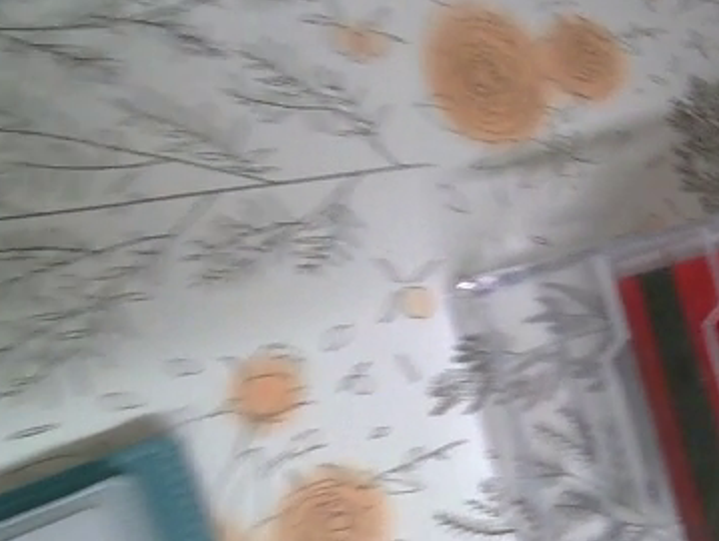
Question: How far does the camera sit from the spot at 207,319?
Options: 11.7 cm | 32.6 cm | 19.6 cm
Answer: 19.6 cm

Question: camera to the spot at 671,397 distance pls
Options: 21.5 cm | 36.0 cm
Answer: 21.5 cm

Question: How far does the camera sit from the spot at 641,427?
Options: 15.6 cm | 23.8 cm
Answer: 23.8 cm

